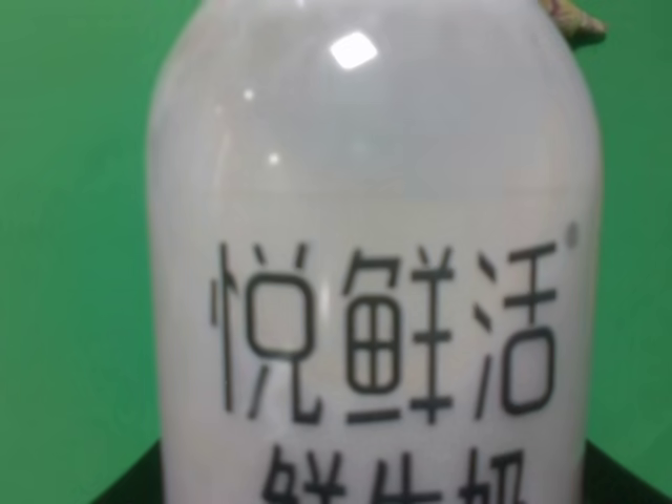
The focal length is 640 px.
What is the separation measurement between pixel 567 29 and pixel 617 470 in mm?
359

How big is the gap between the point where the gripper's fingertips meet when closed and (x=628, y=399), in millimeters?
264

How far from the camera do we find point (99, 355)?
34.5 cm

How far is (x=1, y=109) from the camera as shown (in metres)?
0.39

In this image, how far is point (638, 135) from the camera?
0.39 metres

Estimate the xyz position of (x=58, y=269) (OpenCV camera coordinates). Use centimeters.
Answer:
(-15.6, 0.8, 36.0)

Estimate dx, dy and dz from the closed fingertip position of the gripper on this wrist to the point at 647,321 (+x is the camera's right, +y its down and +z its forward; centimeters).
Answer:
(16.4, 0.6, 22.6)

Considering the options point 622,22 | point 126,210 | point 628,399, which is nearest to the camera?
point 628,399

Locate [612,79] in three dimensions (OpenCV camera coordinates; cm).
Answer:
(17.0, -10.8, 40.0)

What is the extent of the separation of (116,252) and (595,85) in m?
0.31

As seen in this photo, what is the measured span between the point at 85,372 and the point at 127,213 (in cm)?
9.1

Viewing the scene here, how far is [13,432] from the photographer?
331 millimetres

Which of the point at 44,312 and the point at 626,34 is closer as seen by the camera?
the point at 44,312

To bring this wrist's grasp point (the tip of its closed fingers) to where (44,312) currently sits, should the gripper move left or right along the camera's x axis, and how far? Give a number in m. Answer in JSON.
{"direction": "left", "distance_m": 0.162}

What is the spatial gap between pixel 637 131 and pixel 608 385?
0.16 metres

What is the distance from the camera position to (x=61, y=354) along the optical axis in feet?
1.13

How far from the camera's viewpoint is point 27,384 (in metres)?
0.34

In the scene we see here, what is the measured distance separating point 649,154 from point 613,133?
24 millimetres

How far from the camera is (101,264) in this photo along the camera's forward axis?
36.3 centimetres

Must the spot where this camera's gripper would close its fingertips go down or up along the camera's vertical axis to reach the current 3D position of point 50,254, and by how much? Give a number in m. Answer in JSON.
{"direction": "up", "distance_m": 0.030}

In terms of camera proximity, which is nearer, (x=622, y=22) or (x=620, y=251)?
(x=620, y=251)

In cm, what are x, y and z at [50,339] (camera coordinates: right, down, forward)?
(-15.4, 4.6, 34.7)

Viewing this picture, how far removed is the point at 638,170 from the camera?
37.8 cm

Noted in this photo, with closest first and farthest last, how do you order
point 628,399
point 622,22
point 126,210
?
point 628,399
point 126,210
point 622,22

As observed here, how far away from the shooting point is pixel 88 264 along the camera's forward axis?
0.36m
